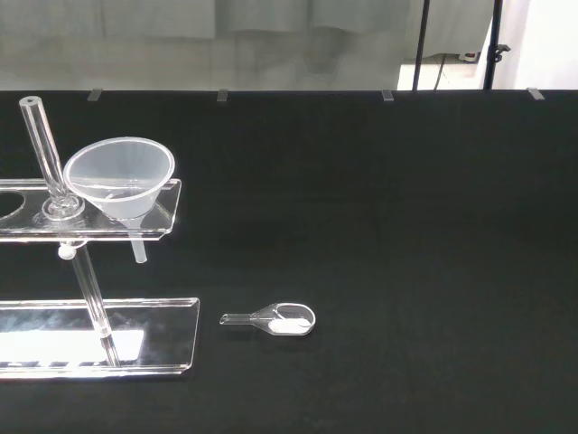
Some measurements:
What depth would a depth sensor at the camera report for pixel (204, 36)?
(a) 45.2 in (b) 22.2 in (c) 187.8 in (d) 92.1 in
(a) 45.2 in

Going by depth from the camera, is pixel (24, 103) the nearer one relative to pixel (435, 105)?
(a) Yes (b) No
(a) Yes

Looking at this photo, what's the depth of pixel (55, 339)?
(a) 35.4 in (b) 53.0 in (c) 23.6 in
(c) 23.6 in

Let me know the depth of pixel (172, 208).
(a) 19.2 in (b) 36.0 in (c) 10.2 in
(a) 19.2 in

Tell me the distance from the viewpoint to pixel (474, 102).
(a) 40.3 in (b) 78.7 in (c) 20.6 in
(a) 40.3 in

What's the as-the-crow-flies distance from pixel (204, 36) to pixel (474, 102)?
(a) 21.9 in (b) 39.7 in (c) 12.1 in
(a) 21.9 in

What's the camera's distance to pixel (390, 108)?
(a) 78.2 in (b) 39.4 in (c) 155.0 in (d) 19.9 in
(b) 39.4 in

